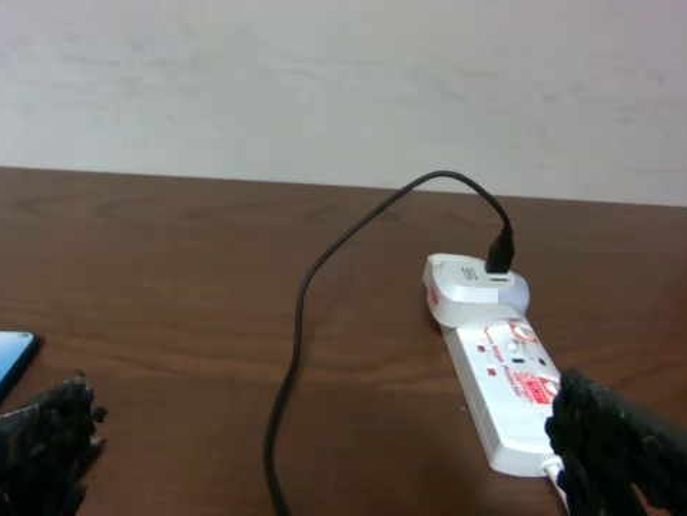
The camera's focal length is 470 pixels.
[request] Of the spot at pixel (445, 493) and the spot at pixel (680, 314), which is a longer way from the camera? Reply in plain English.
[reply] The spot at pixel (680, 314) is further.
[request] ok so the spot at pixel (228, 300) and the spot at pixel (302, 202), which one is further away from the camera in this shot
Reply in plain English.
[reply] The farther one is the spot at pixel (302, 202).
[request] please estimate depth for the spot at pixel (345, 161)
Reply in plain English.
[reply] The depth is 601 mm.
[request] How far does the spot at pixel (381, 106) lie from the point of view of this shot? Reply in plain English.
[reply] Depth: 569 mm.
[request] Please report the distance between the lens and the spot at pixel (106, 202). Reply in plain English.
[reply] The depth is 541 mm.
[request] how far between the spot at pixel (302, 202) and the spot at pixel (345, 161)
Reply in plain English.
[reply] Estimated: 82 mm.
